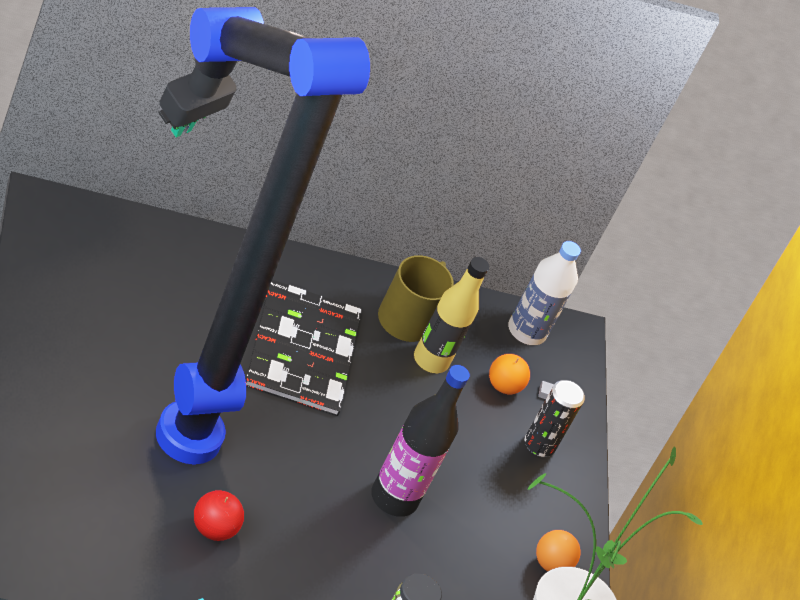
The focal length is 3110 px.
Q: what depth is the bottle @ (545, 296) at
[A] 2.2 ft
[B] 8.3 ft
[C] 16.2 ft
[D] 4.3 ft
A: [C]
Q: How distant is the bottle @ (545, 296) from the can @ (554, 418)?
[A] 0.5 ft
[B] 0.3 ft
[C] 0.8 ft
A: [C]
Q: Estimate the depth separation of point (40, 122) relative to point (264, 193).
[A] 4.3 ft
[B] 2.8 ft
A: [B]
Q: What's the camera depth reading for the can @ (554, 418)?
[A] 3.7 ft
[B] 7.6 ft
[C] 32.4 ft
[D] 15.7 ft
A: [D]
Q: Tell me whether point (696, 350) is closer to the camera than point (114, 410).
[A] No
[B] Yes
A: [A]
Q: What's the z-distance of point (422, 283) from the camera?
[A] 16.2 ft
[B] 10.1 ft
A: [A]
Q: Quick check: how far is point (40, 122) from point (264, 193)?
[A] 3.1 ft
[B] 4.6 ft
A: [A]
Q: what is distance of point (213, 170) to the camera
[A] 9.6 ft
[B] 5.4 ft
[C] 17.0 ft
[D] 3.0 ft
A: [C]
